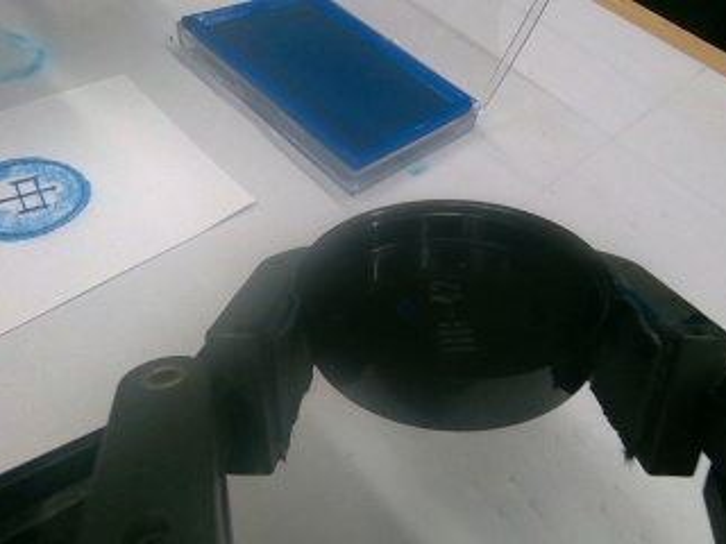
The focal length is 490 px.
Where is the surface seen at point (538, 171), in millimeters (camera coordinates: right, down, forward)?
(90, -52, 245)

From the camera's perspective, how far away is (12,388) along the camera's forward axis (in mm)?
155

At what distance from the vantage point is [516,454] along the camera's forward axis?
0.517 feet

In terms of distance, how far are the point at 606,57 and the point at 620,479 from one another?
289 millimetres

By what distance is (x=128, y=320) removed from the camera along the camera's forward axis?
17.2cm

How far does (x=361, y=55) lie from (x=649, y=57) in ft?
0.74

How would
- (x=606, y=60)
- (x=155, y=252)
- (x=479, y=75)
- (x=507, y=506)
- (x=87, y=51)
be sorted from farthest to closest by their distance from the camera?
(x=606, y=60)
(x=479, y=75)
(x=87, y=51)
(x=155, y=252)
(x=507, y=506)

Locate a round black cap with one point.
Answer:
(452, 309)

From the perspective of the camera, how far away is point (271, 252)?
0.20 meters

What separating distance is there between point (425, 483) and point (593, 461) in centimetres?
5.9

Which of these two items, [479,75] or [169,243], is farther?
[479,75]

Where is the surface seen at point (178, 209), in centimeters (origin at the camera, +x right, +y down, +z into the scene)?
(-7.3, -2.5, 20.3)

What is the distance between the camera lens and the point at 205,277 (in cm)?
18.5

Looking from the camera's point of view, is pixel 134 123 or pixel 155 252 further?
pixel 134 123

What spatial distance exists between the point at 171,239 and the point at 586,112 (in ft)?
0.78

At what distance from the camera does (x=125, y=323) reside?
0.563 feet

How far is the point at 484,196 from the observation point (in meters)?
0.23

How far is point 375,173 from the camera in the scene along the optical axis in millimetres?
218
